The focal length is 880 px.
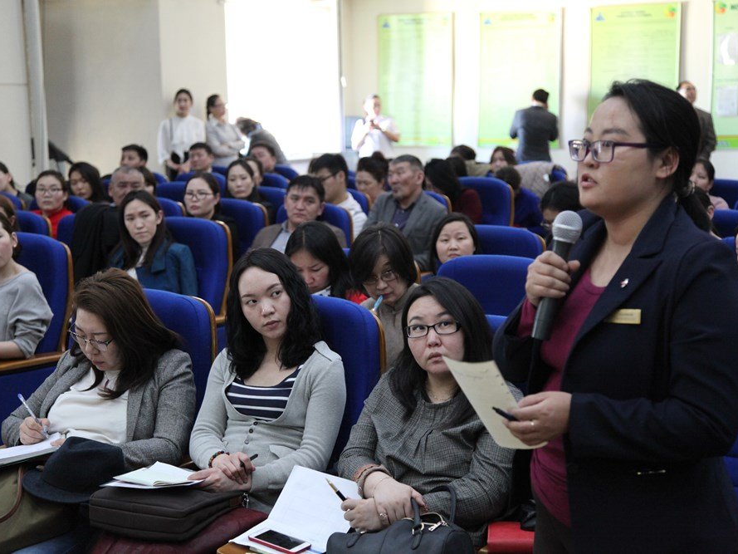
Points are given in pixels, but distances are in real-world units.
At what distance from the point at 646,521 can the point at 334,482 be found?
3.25ft

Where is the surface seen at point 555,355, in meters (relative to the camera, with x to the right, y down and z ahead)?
(0.29, 0.12, 1.38)

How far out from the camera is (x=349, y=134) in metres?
12.7

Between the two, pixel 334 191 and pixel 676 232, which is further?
pixel 334 191

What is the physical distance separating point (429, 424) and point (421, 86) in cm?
1075

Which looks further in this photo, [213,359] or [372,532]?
[213,359]

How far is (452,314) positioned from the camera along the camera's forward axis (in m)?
2.12

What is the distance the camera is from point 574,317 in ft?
4.45

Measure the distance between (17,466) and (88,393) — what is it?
0.35 metres

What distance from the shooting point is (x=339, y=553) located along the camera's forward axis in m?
1.79

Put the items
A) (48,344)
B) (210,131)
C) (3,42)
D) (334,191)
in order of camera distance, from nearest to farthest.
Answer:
(48,344) < (334,191) < (3,42) < (210,131)

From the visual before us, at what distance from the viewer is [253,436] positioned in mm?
2454

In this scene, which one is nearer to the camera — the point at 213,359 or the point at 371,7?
the point at 213,359

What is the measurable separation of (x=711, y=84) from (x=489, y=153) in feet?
9.57

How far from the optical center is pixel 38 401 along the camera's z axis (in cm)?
274

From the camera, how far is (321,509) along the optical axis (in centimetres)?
209

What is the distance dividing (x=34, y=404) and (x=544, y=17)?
32.8 feet

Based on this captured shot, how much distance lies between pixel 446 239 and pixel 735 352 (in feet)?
9.24

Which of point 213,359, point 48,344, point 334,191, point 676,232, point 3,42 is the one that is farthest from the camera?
point 3,42

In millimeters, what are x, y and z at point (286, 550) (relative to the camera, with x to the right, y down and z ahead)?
(-180, 599, 1936)

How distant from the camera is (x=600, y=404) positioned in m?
1.23

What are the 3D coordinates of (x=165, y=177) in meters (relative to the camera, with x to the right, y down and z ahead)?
(-2.13, -1.04, 9.25)

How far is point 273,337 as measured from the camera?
2513 millimetres
